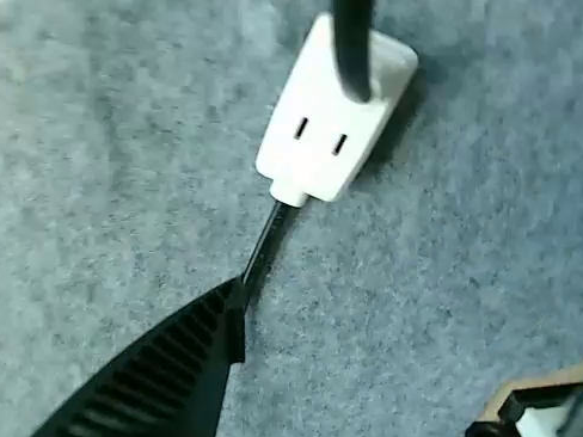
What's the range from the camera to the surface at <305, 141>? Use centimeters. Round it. 16 centimeters.
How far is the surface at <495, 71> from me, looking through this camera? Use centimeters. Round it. 16 centimeters.
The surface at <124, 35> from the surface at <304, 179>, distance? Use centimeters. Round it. 7 centimeters.
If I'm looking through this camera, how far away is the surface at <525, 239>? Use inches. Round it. 7 inches.
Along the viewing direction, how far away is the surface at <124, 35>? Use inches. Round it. 6 inches.
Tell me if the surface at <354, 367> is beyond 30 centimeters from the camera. No.
